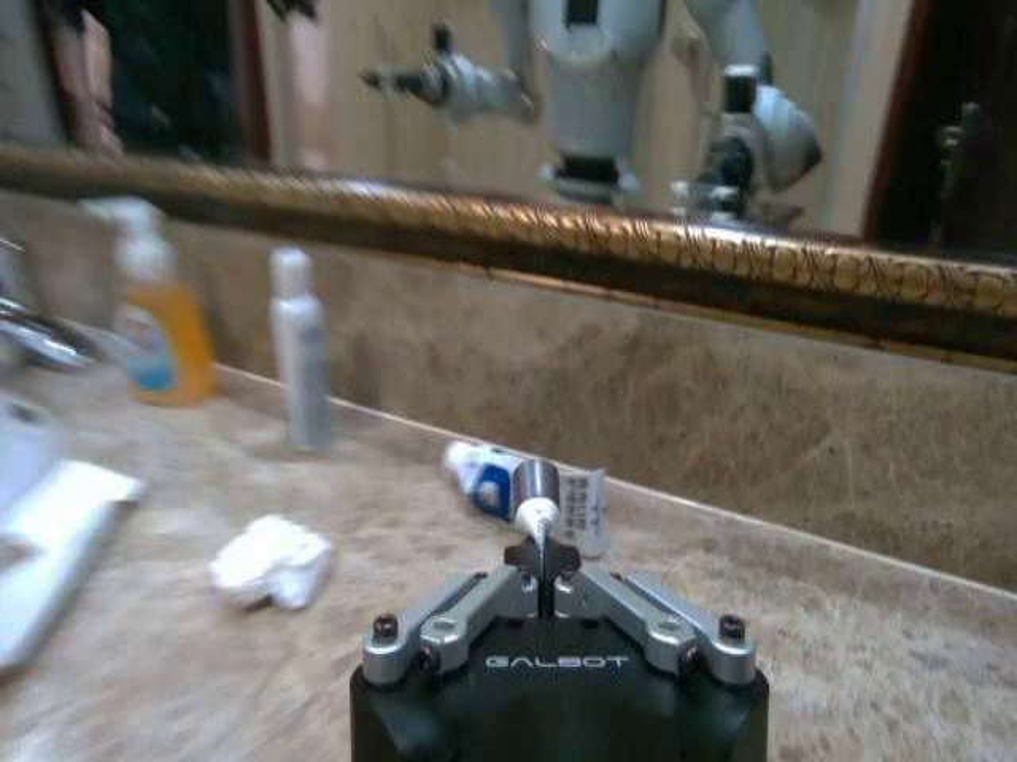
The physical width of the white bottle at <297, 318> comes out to 4.2 centimetres.
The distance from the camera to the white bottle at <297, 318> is 44.9 centimetres.
